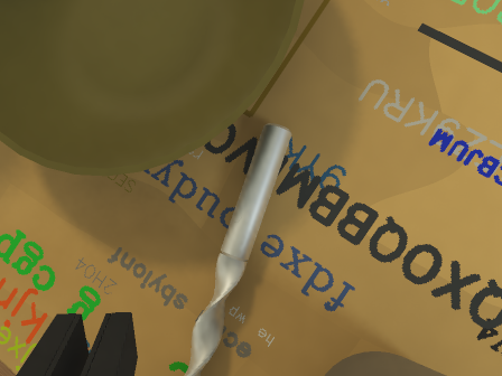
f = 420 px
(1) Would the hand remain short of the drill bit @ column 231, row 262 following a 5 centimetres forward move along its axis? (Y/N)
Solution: N
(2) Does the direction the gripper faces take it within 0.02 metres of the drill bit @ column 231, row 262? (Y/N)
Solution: N
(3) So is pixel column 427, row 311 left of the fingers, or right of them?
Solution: right
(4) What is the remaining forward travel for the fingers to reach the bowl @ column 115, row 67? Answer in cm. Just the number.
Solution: 8.9
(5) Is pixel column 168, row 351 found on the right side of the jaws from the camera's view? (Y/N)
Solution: Y
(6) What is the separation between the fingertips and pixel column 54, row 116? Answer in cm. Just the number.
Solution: 10.2
